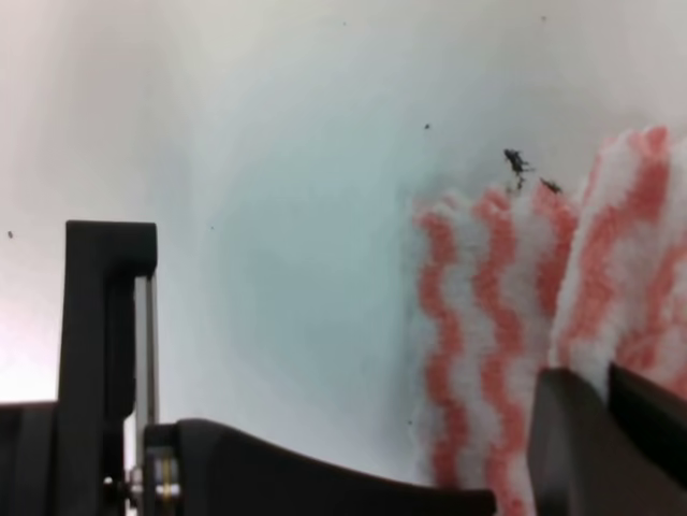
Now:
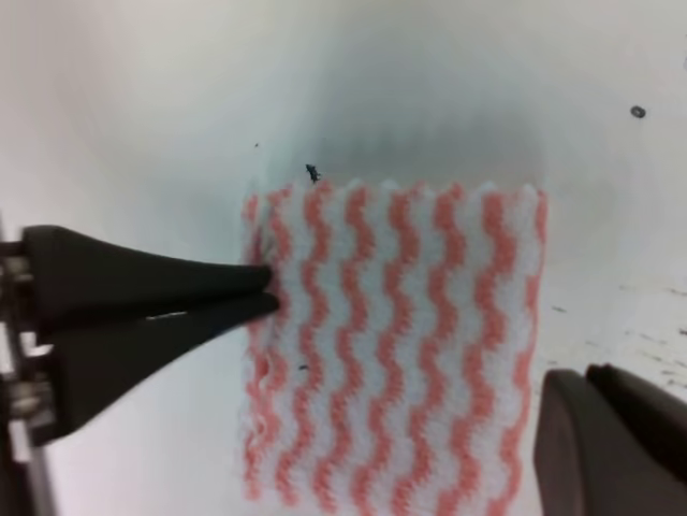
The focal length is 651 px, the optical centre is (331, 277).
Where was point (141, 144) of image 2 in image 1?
[263, 135]
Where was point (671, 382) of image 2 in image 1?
out of view
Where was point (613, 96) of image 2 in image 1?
out of view
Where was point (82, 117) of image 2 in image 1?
[182, 103]
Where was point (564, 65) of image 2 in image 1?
out of view
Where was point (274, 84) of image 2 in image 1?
[459, 38]
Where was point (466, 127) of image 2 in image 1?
out of view
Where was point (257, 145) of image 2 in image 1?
[432, 127]
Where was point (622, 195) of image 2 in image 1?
out of view
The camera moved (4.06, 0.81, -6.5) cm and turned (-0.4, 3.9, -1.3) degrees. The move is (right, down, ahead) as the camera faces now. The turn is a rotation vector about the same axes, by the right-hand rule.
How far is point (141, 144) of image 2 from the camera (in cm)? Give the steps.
Same point in image 1: (263, 135)
Lens distortion: small
With the camera's turn undone = (263, 135) rotated by (0.4, -3.9, 1.3) degrees = (221, 127)
Shift in x = 221 - 141 = 80 px
Pixels from centre = 221 - 331 = -110 px
Depth = (focal length * move right - pixels from centre * move ahead) / shift = (651 * 4.06 - (-110) * (-6.5)) / 80 = (2643.06 - 715) / 80 = 1928.06 / 80 = 24.1 cm
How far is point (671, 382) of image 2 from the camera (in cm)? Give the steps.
Same point in image 1: out of view, so can't triangulate
Depth ≈ 17.9 cm
